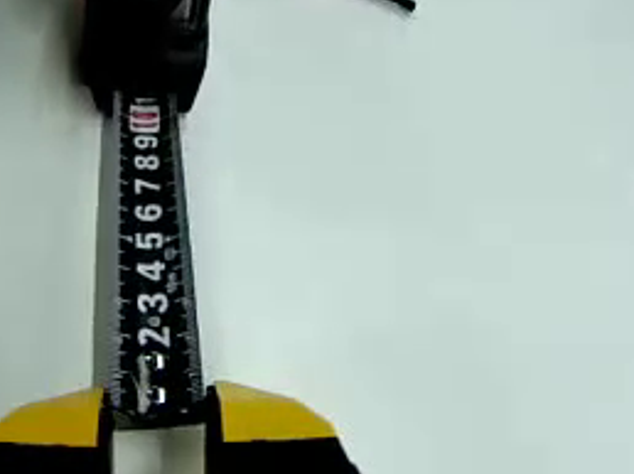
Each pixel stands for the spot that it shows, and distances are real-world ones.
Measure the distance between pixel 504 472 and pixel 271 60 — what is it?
0.640 feet

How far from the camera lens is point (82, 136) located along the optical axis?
173 mm

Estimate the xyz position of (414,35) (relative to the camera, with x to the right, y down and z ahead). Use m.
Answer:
(0.060, -0.109, 0.277)

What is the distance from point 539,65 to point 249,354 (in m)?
0.269

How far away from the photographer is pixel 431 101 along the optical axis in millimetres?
245

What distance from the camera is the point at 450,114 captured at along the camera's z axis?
24.4 centimetres

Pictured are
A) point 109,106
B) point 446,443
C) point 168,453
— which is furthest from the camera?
point 109,106

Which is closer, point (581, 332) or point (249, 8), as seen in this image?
point (581, 332)

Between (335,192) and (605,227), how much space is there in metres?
0.149

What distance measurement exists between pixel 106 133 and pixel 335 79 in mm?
111

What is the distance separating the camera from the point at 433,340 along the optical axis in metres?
0.172

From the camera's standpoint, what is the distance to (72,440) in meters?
0.082

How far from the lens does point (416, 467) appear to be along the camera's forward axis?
0.479 feet

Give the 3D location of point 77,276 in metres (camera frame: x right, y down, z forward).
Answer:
(-0.071, 0.014, 0.145)

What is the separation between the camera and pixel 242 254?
0.551 ft

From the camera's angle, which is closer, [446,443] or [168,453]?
[168,453]

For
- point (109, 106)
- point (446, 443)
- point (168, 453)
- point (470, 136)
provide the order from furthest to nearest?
point (470, 136), point (109, 106), point (446, 443), point (168, 453)

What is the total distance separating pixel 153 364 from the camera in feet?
0.415

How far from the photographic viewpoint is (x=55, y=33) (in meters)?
0.199

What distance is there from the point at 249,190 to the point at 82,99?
0.076 metres

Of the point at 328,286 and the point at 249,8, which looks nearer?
the point at 328,286

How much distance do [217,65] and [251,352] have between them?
0.129 meters

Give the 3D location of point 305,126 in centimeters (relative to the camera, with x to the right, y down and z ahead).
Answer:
(-0.4, -4.5, 21.0)
